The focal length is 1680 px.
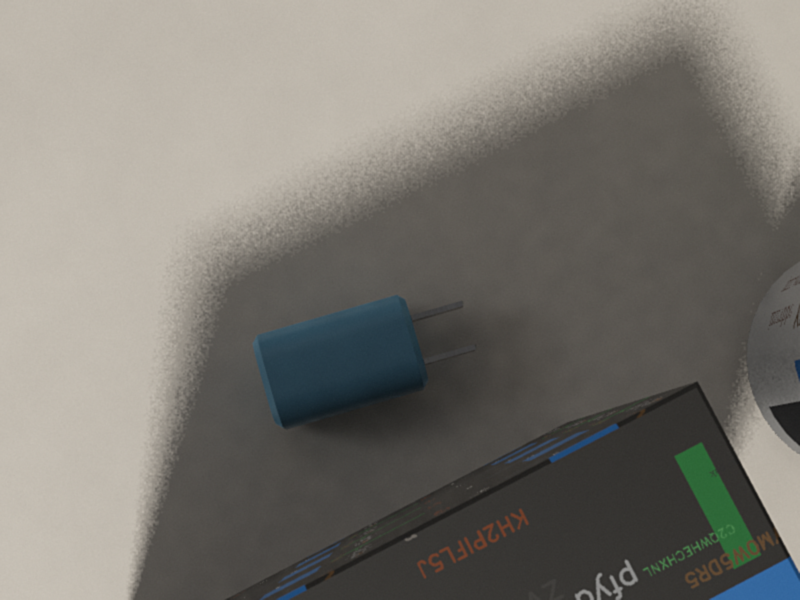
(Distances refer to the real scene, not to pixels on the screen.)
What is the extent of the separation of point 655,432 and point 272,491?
22.7 cm

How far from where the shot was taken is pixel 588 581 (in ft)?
0.88

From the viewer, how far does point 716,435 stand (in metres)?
0.27

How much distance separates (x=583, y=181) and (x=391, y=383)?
0.283 feet

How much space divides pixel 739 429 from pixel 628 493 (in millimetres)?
222

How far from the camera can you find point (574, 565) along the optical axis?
26.8 centimetres

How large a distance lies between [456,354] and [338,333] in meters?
0.04

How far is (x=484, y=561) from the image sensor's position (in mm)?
268

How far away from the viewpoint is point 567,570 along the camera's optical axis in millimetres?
267

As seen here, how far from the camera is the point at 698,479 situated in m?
0.27

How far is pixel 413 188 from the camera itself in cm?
49.0

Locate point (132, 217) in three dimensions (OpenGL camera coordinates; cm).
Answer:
(-7.8, 2.4, -48.9)

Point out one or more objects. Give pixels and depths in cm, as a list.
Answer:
- charger (345, 360): 45.7 cm

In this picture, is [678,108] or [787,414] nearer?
[787,414]

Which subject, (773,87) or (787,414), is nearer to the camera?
(787,414)

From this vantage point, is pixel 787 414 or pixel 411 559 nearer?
pixel 411 559

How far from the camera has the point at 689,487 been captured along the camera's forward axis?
0.27m

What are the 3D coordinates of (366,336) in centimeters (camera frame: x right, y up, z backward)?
(-0.9, -1.0, -45.7)
